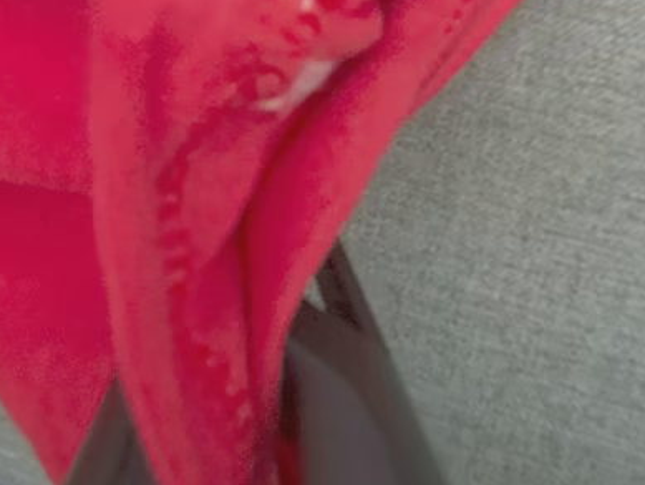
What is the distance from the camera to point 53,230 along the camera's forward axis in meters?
0.126

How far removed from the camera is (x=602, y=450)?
13.1 centimetres

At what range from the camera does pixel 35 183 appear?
0.386 feet

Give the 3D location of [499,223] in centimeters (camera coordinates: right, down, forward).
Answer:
(2.6, -0.3, 12.7)

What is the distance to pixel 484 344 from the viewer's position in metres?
0.131

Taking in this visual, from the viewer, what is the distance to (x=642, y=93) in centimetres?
12.0

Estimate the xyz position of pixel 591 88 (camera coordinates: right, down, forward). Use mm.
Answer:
(39, -22, 121)

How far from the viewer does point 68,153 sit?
11.4 cm

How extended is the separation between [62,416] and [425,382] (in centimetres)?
5.7

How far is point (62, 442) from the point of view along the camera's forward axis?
0.422 feet

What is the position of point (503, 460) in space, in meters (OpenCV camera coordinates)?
(0.027, 0.033, 0.134)

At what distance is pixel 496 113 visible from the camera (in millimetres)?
124

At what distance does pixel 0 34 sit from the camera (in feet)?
0.372
